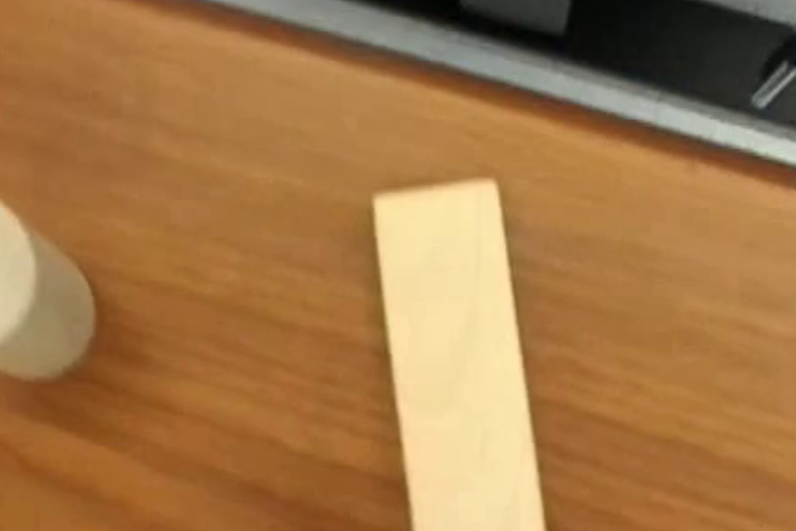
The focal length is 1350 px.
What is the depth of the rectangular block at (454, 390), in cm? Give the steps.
Real span ≈ 3.1 cm
Endpoints: (395, 398), (524, 382)
Apparent span = sqrt((524 - 395)^2 + (398 - 382)^2) = 130 px
Distance = focal length * real span / apparent span = 1350 * 3.1 / 130 = 32.2 cm
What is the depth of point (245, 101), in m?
0.32
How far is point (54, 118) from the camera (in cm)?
31.9
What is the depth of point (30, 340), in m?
0.28
